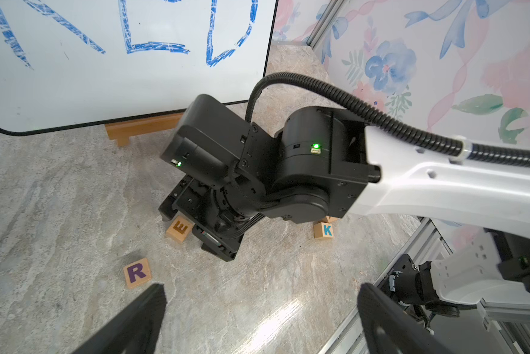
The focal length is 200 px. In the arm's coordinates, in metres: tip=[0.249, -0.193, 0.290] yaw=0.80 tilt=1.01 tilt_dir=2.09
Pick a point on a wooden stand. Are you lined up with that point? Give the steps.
Wooden stand: pixel (121, 130)
Going straight down, the gripper lands at: (191, 289)
Gap right in the image: about -0.145 m
Gap up in the image: about 0.209 m
Image right, in the arm's axes = (cos(yaw), sin(yaw)) = (cos(0.80), sin(0.80)) = (0.697, 0.717)
Image up, in the arm's axes = (-sin(yaw), cos(yaw)) = (-0.717, 0.697)
Move = gap right * image right + gap up * image up = -0.145 * (0.697, 0.717) + 0.209 * (-0.717, 0.697) = (-0.251, 0.042) m
Target = tip + move = (0.249, -0.193) + (-0.251, 0.042) = (-0.002, -0.151) m
Distance to move = sqrt((-0.251)^2 + 0.042^2) = 0.254 m
Lined up (within 0.02 m)? 0.254 >= 0.02, so no
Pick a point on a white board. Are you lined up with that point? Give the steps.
White board: pixel (85, 58)
Going straight down, the gripper lands at: (191, 289)
Gap right in the image: about -0.185 m
Gap up in the image: about 0.245 m
Image right, in the arm's axes = (cos(yaw), sin(yaw)) = (cos(0.80), sin(0.80)) = (0.697, 0.717)
Image up, in the arm's axes = (-sin(yaw), cos(yaw)) = (-0.717, 0.697)
Move = gap right * image right + gap up * image up = -0.185 * (0.697, 0.717) + 0.245 * (-0.717, 0.697) = (-0.305, 0.038) m
Target = tip + move = (0.249, -0.193) + (-0.305, 0.038) = (-0.056, -0.155) m
Distance to move = sqrt((-0.305)^2 + 0.038^2) = 0.307 m
Lined up (within 0.02 m)? 0.307 >= 0.02, so no
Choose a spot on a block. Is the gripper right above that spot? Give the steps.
Block: pixel (137, 271)
Going straight down, the gripper lands at: (191, 289)
Gap right in the image: about -0.079 m
Gap up in the image: about 0.021 m
Image right, in the arm's axes = (cos(yaw), sin(yaw)) = (cos(0.80), sin(0.80)) = (0.697, 0.717)
Image up, in the arm's axes = (-sin(yaw), cos(yaw)) = (-0.717, 0.697)
Move = gap right * image right + gap up * image up = -0.079 * (0.697, 0.717) + 0.021 * (-0.717, 0.697) = (-0.070, -0.042) m
Target = tip + move = (0.249, -0.193) + (-0.070, -0.042) = (0.179, -0.235) m
Distance to move = sqrt((-0.070)^2 + (-0.042)^2) = 0.082 m
Lined up (within 0.02 m)? 0.082 >= 0.02, so no
